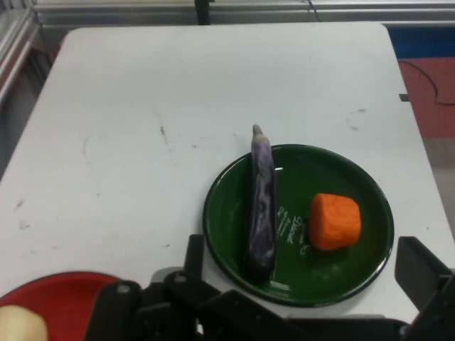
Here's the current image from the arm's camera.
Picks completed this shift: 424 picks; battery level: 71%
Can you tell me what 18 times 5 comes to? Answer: 18 times 5 is 90.
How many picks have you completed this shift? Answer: 424 picks
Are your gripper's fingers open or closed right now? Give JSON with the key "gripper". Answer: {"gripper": "open"}
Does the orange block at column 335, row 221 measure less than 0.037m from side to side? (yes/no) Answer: no
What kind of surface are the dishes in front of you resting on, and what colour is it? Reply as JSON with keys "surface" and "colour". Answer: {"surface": "table", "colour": "white"}
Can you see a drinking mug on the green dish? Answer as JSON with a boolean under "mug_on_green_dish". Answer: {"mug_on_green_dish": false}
